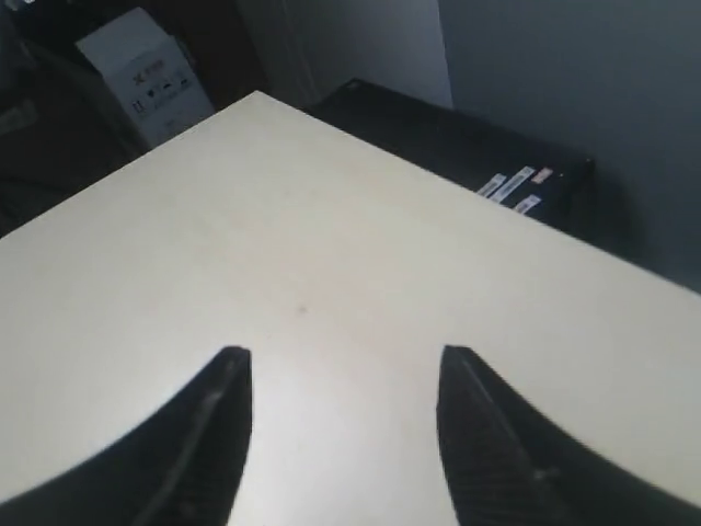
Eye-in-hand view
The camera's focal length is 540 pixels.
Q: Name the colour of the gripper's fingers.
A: Black
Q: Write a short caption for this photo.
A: Gripper above an empty tabletop
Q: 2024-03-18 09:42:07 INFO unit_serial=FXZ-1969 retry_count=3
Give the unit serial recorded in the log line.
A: FXZ-1969
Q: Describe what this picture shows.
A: A robot gripper's two dark fingers are held over a bare, pale tabletop, with a long black case and a cardboard or white box in the dim background.
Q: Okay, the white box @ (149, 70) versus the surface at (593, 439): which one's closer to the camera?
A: surface at (593, 439)
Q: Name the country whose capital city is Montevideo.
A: Montevideo is the capital of Uruguay.
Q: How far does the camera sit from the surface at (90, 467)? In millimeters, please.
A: 71
